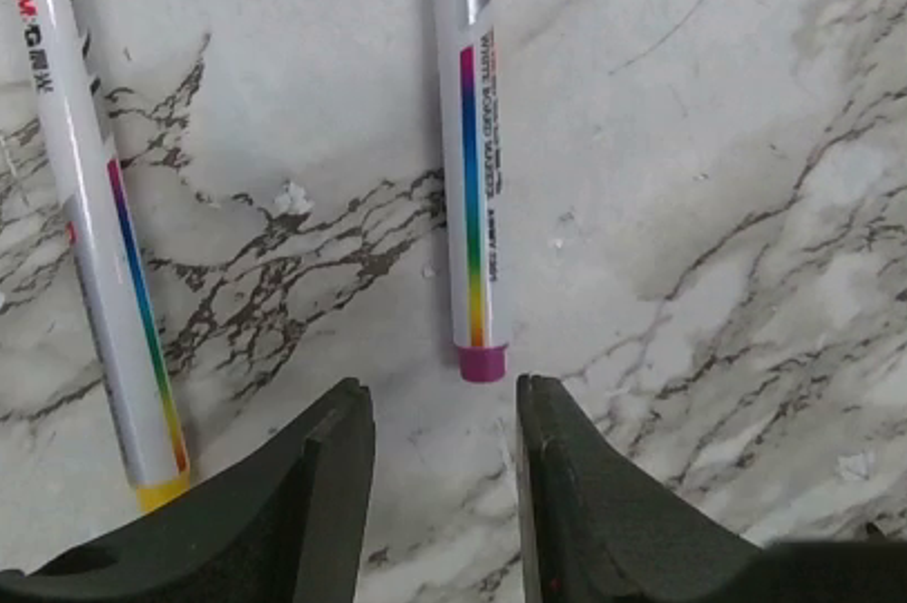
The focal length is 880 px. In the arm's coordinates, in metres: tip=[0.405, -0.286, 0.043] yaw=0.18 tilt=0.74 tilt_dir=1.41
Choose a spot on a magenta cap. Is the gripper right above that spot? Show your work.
Magenta cap: pixel (483, 365)
Spot straight below the gripper: (409, 359)
Error right in the image: about 0.012 m
Error up in the image: about 0.000 m
Image right, in the arm's axes = (cos(yaw), sin(yaw)) = (cos(0.18), sin(0.18)) = (0.984, 0.179)
Image up, in the arm's axes = (-sin(yaw), cos(yaw)) = (-0.179, 0.984)
Move = error right * image right + error up * image up = 0.012 * (0.984, 0.179) + 0.000 * (-0.179, 0.984) = (0.012, 0.002) m
New position = tip + move = (0.405, -0.286) + (0.012, 0.002) = (0.417, -0.284) m
Distance to move = sqrt(0.012^2 + 0.002^2) = 0.012 m
Lined up (within 0.02 m)? 0.012 < 0.02, so yes
